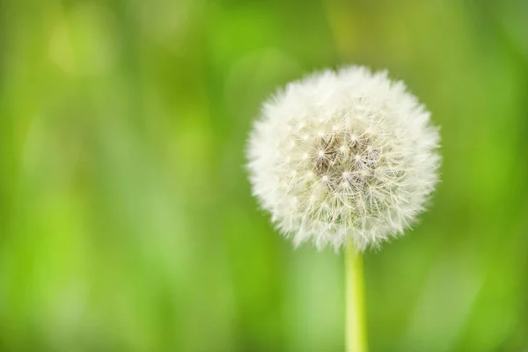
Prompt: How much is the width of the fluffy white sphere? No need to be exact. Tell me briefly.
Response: The width across the fluffy white sphere works out to 4 centimeters.

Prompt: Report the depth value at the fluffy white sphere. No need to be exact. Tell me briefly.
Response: The fluffy white sphere sits 18 centimeters from the camera.

